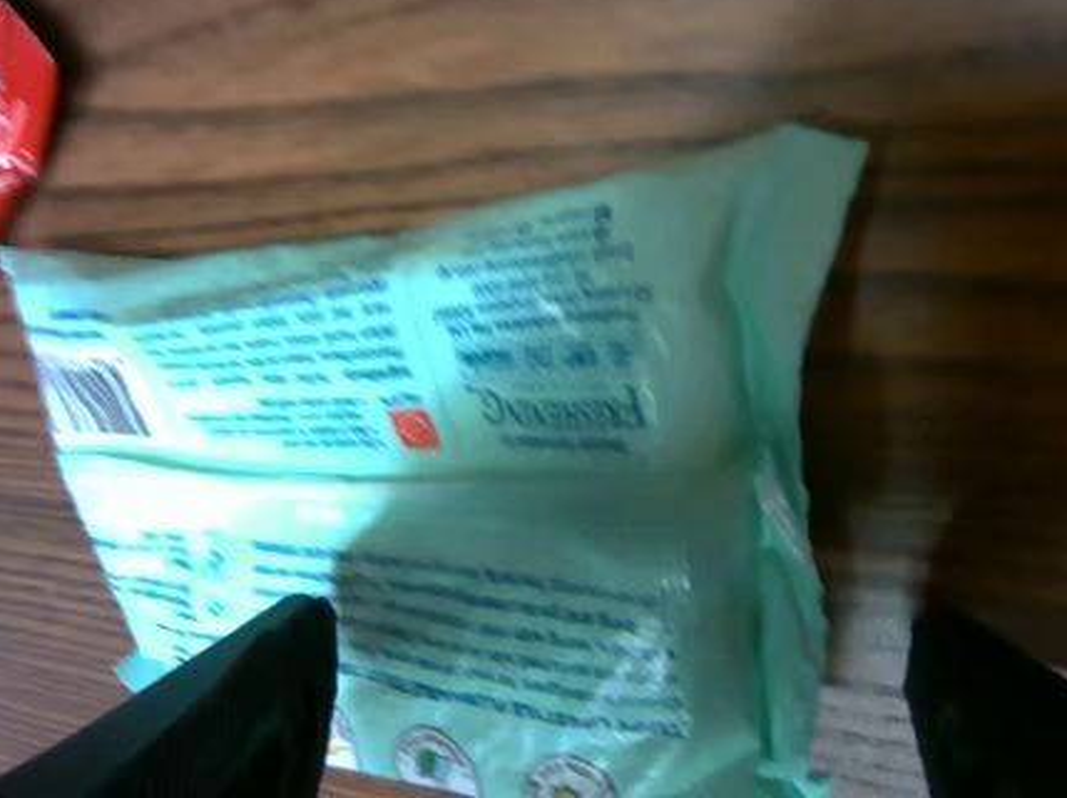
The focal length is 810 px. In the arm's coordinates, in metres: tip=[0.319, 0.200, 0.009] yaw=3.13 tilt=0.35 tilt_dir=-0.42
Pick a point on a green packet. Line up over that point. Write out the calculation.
Green packet: pixel (443, 423)
Where the gripper would land: (625, 643)
Offset right in the image ≈ -0.020 m
Offset up in the image ≈ 0.027 m
Image right, in the arm's axes = (cos(yaw), sin(yaw)) = (cos(3.13), sin(3.13)) = (-1.000, 0.012)
Image up, in the arm's axes = (-sin(yaw), cos(yaw)) = (-0.012, -1.000)
Move = offset right * image right + offset up * image up = -0.020 * (-1.000, 0.012) + 0.027 * (-0.012, -1.000) = (0.020, -0.027) m
New position = tip + move = (0.319, 0.200) + (0.020, -0.027) = (0.339, 0.173) m
Distance to move = sqrt(0.020^2 + (-0.027)^2) = 0.034 m
Lined up before moving (within 0.02 m)? 0.034 >= 0.02, so no
